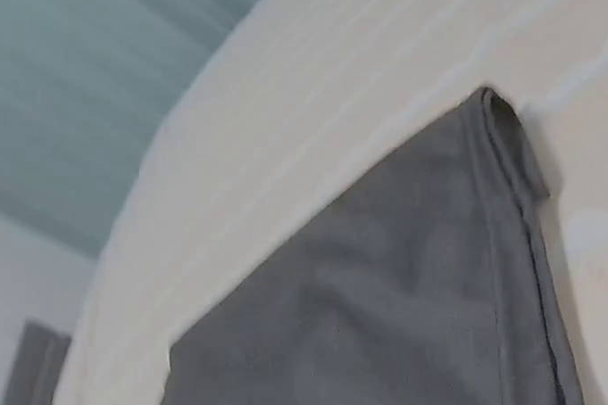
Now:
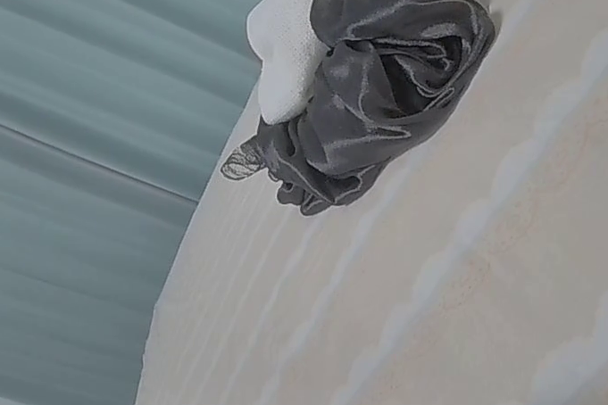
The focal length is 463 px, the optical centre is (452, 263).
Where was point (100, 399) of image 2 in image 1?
[73, 221]
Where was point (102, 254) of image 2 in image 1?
[119, 63]
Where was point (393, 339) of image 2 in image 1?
out of view
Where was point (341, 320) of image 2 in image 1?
out of view
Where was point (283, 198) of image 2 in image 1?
out of view
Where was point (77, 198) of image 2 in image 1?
out of view
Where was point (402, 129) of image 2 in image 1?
out of view
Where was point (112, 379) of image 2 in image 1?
[92, 202]
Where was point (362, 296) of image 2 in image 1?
out of view
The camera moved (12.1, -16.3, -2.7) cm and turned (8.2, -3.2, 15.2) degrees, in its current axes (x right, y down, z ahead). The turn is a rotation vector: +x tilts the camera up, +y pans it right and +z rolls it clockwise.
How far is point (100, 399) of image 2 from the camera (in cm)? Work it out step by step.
Match in image 1: (73, 221)
Lens distortion: too large to triangulate
Depth by eye ≈ 208.4 cm
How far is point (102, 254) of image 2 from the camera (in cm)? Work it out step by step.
Match in image 1: (119, 63)
Lens distortion: too large to triangulate
Depth by eye ≈ 163.2 cm
